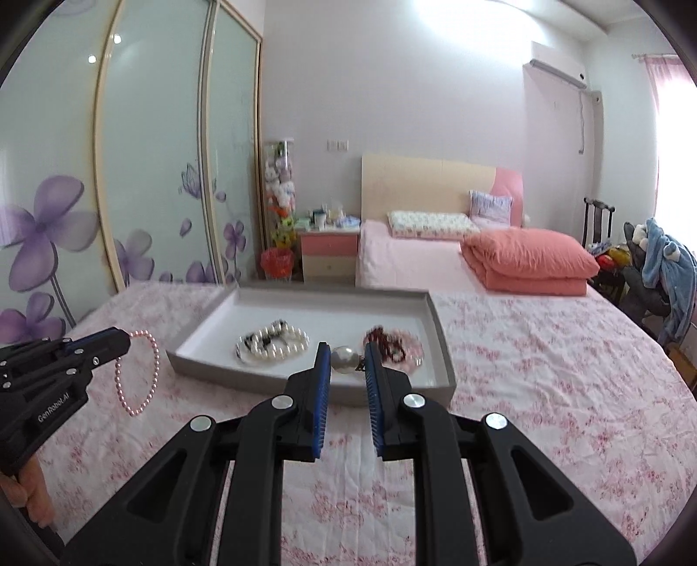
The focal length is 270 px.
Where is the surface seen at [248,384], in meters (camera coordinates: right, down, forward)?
(-0.105, 0.106, 0.255)

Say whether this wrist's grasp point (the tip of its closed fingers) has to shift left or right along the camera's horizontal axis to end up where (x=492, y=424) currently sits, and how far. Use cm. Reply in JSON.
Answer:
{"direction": "right", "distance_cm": 3.8}

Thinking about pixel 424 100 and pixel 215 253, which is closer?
pixel 215 253

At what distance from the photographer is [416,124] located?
1.922m

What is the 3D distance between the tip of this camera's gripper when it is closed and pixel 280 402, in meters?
0.060

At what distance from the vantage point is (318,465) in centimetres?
19.0

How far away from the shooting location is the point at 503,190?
78.81 inches

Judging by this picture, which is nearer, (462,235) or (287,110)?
(462,235)

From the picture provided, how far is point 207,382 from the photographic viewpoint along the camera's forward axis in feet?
0.884

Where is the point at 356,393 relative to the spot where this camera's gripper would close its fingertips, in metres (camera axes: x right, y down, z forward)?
(0.007, 0.068, 0.111)

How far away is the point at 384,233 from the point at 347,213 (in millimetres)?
537

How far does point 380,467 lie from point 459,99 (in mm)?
2544

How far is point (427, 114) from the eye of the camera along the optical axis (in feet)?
6.147

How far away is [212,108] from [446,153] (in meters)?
1.842

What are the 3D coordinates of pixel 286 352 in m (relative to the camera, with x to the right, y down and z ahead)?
(-0.078, 0.087, 0.327)

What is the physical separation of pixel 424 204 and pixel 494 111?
1.163m

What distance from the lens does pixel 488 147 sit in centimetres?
193.9

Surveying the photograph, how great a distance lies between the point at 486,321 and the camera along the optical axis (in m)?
0.391

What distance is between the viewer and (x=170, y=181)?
1059 millimetres

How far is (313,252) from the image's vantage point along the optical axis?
205.4 cm

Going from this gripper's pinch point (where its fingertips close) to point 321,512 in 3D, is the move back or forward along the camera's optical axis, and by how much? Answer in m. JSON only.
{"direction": "forward", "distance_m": 0.019}

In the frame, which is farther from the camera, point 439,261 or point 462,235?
point 462,235

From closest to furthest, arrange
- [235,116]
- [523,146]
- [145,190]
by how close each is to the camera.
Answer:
1. [145,190]
2. [235,116]
3. [523,146]

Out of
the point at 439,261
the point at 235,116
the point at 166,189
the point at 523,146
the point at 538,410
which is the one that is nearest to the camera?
the point at 538,410

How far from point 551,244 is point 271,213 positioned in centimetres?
198.9

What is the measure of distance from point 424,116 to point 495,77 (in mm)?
895

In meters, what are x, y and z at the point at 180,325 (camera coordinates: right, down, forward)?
(-0.271, 0.069, 0.371)
